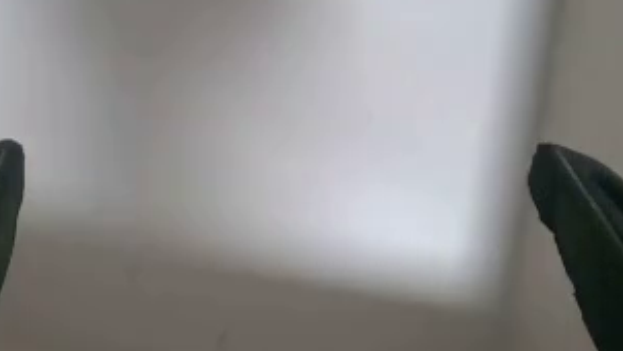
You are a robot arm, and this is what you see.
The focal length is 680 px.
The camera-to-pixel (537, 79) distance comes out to 36.1 cm.
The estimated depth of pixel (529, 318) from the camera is 33.6 cm.
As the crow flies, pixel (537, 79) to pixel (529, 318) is 12.1 cm.
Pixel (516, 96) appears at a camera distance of 35.7 cm.
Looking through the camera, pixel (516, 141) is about 35.9 cm away.
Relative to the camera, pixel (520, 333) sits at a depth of 34.0 cm.
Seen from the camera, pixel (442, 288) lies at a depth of 35.3 cm.
